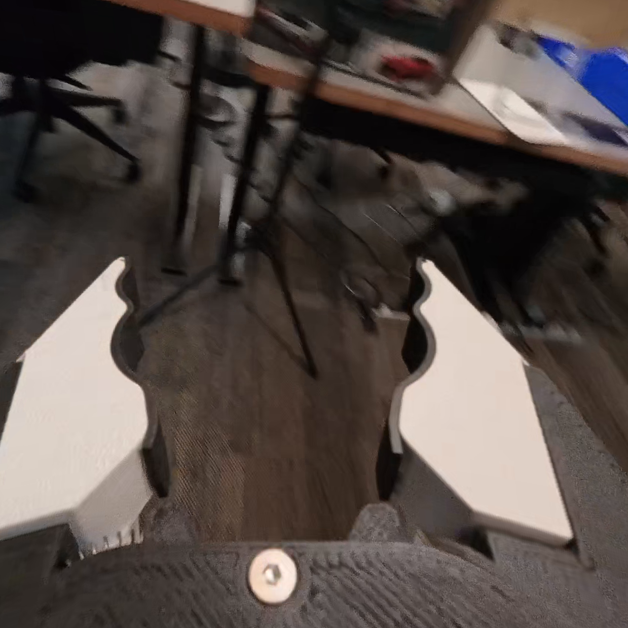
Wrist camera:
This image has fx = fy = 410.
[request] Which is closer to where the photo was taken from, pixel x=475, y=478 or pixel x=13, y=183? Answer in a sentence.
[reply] That would be pixel x=475, y=478.
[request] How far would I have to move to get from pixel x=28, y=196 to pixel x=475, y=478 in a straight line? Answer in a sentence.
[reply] That's roughly 1.56 metres.
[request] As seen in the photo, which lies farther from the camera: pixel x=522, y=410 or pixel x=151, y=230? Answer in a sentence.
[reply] Pixel x=151, y=230 is the more distant one.
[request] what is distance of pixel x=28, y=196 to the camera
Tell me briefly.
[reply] Depth: 1.23 metres.
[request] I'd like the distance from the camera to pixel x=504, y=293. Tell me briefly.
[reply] 1.80 metres, roughly.
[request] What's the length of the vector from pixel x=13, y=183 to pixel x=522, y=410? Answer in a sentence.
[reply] It's about 1.65 metres.
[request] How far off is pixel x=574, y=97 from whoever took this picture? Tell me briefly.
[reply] Approximately 1.18 metres.
